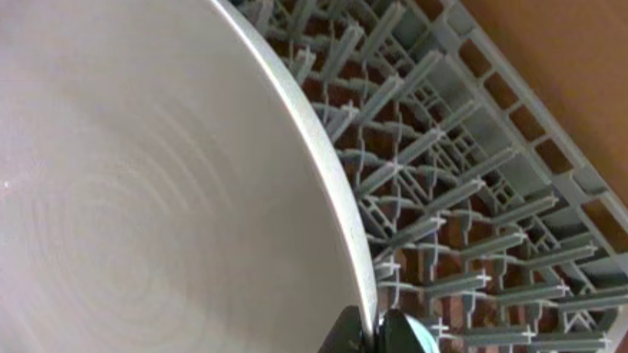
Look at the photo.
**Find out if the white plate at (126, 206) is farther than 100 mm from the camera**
Yes

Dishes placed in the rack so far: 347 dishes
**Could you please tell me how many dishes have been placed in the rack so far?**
347 dishes

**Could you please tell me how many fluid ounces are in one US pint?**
16 fluid ounces

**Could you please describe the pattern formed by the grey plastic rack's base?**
An open grid or lattice

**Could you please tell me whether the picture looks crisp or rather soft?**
Rather soft and slightly blurry

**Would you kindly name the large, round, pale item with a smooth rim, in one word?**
Plate

